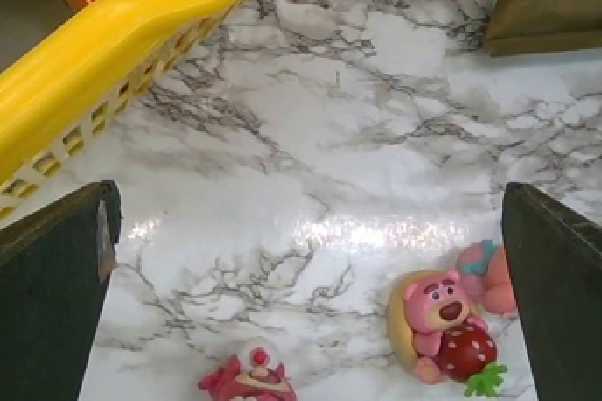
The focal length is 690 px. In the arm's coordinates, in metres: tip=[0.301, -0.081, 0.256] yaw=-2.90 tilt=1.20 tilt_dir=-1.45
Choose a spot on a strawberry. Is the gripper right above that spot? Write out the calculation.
Strawberry: at (466, 356)
Spot straight below the gripper: (192, 278)
Offset right in the image ~ 0.135 m
Offset up in the image ~ -0.041 m
Image right, in the arm's axes = (cos(yaw), sin(yaw)) = (cos(-2.90), sin(-2.90)) = (-0.971, -0.239)
Image up, in the arm's axes = (-sin(yaw), cos(yaw)) = (0.239, -0.971)
Move = offset right * image right + offset up * image up = 0.135 * (-0.971, -0.239) + (-0.041) * (0.239, -0.971) = (-0.141, 0.008) m
Goal = tip + move = (0.301, -0.081) + (-0.141, 0.008) = (0.160, -0.073) m
Length of the move = sqrt((-0.141)**2 + 0.008**2) = 0.141 m
Lined up (within 0.02 m)? 0.141 >= 0.02, so no
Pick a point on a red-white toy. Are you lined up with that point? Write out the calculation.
Red-white toy: at (252, 396)
Spot straight below the gripper: (192, 278)
Offset right in the image ~ 0.025 m
Offset up in the image ~ -0.057 m
Image right, in the arm's axes = (cos(yaw), sin(yaw)) = (cos(-2.90), sin(-2.90)) = (-0.971, -0.239)
Image up, in the arm's axes = (-sin(yaw), cos(yaw)) = (0.239, -0.971)
Move = offset right * image right + offset up * image up = 0.025 * (-0.971, -0.239) + (-0.057) * (0.239, -0.971) = (-0.038, 0.049) m
Goal = tip + move = (0.301, -0.081) + (-0.038, 0.049) = (0.263, -0.032) m
Length of the move = sqrt((-0.038)**2 + 0.049**2) = 0.062 m
Lined up (within 0.02 m)? 0.062 >= 0.02, so no
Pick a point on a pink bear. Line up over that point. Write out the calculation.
Pink bear: at (482, 265)
Spot straight below the gripper: (192, 278)
Offset right in the image ~ 0.164 m
Offset up in the image ~ 0.009 m
Image right, in the arm's axes = (cos(yaw), sin(yaw)) = (cos(-2.90), sin(-2.90)) = (-0.971, -0.239)
Image up, in the arm's axes = (-sin(yaw), cos(yaw)) = (0.239, -0.971)
Move = offset right * image right + offset up * image up = 0.164 * (-0.971, -0.239) + 0.009 * (0.239, -0.971) = (-0.157, -0.048) m
Goal = tip + move = (0.301, -0.081) + (-0.157, -0.048) = (0.144, -0.129) m
Length of the move = sqrt((-0.157)**2 + (-0.048)**2) = 0.164 m
Lined up already (within 0.02 m)? 0.164 >= 0.02, so no
